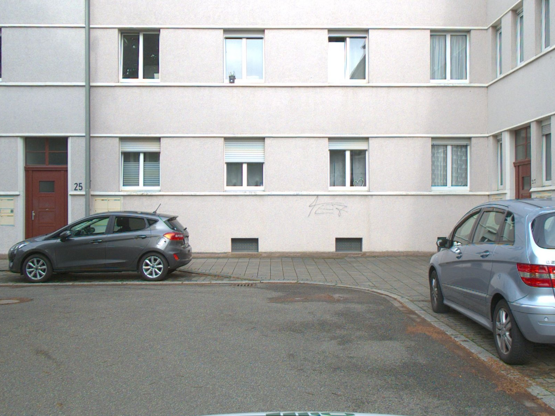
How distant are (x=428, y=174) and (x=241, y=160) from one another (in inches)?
216

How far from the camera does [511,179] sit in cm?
1506

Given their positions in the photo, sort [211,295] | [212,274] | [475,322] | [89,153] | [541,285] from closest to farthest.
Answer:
[541,285], [475,322], [211,295], [212,274], [89,153]

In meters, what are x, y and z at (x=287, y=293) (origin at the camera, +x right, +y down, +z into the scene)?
(0.18, 1.47, 10.13)

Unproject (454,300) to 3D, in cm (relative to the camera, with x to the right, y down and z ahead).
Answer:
(244, 122, 773)

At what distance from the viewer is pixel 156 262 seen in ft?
40.1

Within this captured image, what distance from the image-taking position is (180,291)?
10.5 m

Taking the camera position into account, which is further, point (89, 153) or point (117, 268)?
point (89, 153)

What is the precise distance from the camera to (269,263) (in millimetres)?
14878

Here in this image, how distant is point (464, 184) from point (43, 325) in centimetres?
1288

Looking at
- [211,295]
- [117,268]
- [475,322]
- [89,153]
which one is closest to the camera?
[475,322]

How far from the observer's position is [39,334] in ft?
22.4

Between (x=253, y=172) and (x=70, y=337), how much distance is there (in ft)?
33.9

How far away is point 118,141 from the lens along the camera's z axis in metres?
16.2

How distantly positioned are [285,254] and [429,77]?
21.2 ft

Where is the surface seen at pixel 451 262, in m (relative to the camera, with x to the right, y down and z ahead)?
(2.35, 0.70, 7.55)

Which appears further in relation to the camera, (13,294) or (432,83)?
(432,83)

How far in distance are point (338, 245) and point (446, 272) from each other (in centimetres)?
865

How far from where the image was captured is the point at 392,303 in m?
9.30

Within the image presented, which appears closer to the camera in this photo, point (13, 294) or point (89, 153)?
point (13, 294)

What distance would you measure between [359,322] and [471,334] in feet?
4.73

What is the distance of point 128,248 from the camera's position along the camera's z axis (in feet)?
39.5

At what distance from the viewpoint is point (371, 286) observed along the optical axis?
1109 cm
